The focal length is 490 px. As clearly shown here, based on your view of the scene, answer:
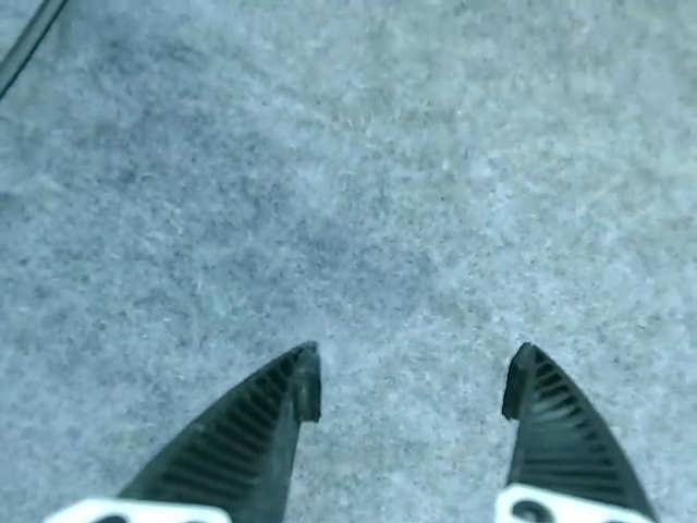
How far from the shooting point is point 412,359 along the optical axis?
0.150 m

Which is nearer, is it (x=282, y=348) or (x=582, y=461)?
(x=582, y=461)

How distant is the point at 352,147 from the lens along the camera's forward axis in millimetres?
153

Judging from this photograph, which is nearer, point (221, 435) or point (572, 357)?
point (221, 435)

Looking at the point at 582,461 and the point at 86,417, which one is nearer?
the point at 582,461

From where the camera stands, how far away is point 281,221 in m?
0.150

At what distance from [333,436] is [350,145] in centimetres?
8.9

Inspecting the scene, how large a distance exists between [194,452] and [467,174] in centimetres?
11.1

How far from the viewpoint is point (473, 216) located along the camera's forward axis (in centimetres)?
15.4

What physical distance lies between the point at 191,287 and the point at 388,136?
0.076m

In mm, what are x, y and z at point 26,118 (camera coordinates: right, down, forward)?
(-99, -42, 145)

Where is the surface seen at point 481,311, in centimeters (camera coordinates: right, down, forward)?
(3.7, 1.5, 15.3)

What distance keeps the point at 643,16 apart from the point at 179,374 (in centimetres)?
18.7

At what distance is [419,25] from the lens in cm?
15.7

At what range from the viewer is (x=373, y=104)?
15.4 cm

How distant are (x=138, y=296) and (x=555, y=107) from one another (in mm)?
142

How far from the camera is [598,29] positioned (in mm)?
161

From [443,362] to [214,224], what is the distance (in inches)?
3.21

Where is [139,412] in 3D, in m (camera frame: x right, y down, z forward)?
(-0.065, 0.044, 0.144)

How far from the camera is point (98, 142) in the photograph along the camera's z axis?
147 millimetres

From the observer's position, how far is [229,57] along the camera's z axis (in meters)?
0.151
